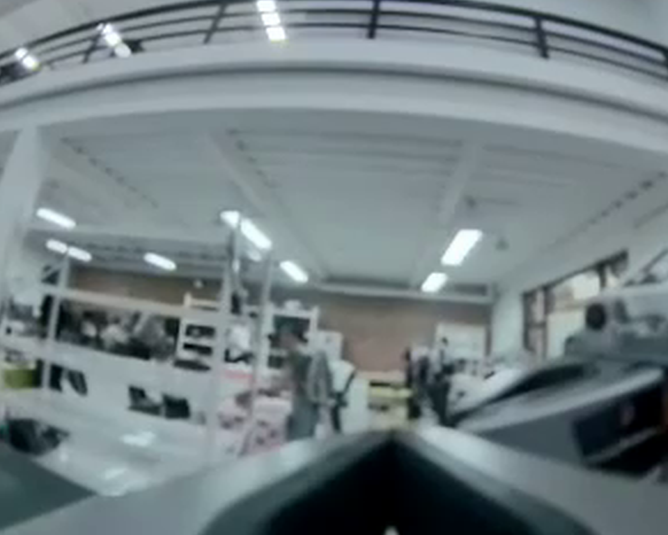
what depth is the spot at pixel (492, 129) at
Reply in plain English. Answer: About 1.76 m from the camera.
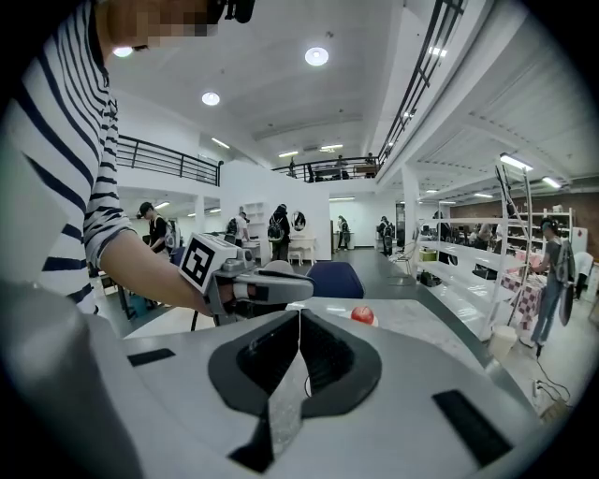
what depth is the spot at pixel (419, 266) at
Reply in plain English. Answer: About 2.24 m from the camera.
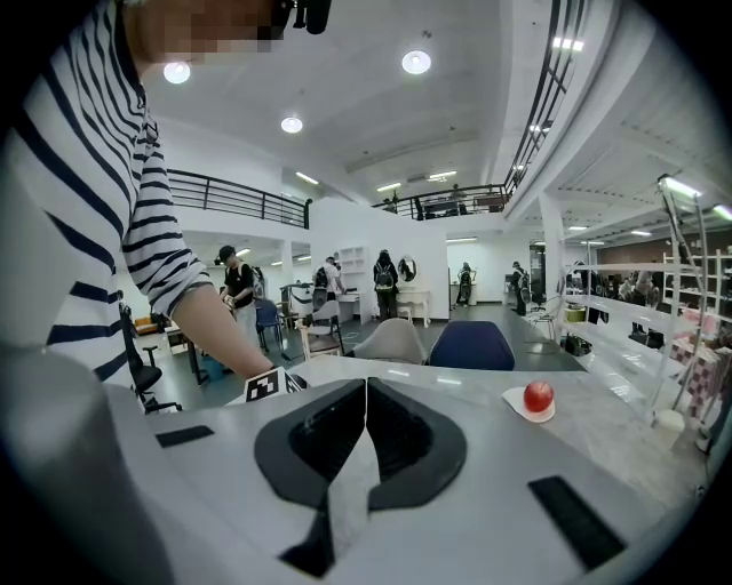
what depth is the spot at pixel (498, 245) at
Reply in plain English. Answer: About 4.74 m from the camera.
